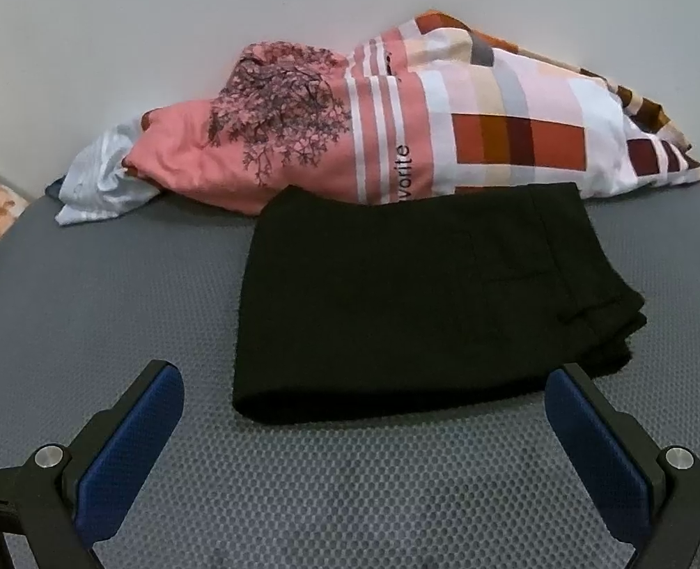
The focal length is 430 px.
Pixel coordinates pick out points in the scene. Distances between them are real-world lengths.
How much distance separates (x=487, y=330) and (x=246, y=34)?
0.46m

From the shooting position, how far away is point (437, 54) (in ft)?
1.41

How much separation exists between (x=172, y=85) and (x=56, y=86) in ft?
0.65

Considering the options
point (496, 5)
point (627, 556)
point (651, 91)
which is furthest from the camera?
point (651, 91)

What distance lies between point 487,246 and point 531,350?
0.11m

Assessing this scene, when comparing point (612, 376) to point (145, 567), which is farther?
point (612, 376)

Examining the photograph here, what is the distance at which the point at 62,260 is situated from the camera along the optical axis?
1.338 feet

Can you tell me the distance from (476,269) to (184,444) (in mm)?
250

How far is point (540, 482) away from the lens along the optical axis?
0.753 ft

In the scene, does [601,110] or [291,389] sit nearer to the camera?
[291,389]

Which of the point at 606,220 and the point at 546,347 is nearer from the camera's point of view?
the point at 546,347

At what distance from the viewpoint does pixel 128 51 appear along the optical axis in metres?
0.47

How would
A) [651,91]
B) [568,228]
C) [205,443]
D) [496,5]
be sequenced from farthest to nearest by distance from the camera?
[651,91]
[496,5]
[568,228]
[205,443]

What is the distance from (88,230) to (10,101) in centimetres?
31.6

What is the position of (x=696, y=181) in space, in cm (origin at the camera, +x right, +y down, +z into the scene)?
(56.3, -15.0, 51.4)

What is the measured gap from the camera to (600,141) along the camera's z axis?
1.393 ft

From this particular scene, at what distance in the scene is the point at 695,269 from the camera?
0.36m

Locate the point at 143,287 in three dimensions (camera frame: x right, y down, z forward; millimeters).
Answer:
(-195, 7, 376)

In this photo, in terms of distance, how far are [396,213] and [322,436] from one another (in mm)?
211

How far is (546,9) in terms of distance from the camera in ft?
1.50

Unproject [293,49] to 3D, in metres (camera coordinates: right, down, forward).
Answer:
(-0.073, -0.293, 0.479)

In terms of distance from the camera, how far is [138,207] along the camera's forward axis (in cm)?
48.2

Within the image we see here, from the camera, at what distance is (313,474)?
0.25 meters
